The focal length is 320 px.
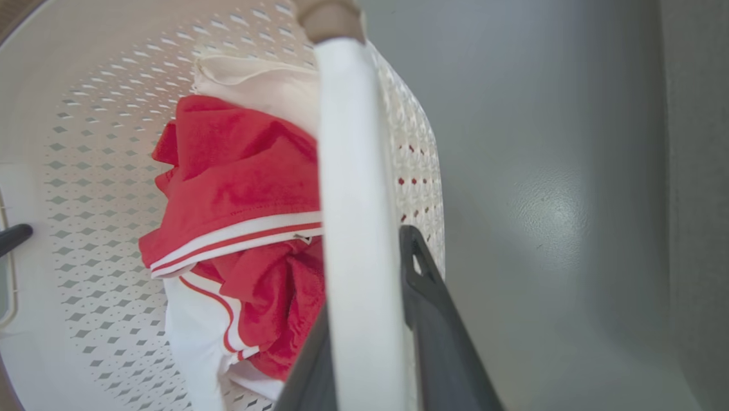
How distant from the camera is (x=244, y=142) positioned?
0.576 ft

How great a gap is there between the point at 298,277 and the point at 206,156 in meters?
0.09

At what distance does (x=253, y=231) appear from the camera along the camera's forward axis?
16.0cm

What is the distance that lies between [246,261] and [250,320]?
0.04 m

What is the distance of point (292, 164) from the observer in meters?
0.17

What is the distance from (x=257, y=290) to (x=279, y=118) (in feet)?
0.31

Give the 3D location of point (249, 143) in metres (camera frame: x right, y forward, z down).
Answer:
(-0.063, 0.175, -0.034)

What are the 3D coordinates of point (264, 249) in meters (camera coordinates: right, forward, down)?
(-0.053, 0.169, 0.024)

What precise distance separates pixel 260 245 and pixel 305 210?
3.2cm

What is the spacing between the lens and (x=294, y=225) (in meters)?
0.16

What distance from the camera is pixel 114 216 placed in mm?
240

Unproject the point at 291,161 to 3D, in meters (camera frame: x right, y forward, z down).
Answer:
(-0.039, 0.172, -0.024)

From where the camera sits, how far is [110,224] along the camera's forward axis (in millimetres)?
238

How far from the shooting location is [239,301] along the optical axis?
0.18 metres

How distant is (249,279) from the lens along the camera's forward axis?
0.17m

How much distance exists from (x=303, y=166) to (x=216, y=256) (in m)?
0.07

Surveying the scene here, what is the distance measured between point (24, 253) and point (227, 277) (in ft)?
0.50

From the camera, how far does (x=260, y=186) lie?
0.543ft
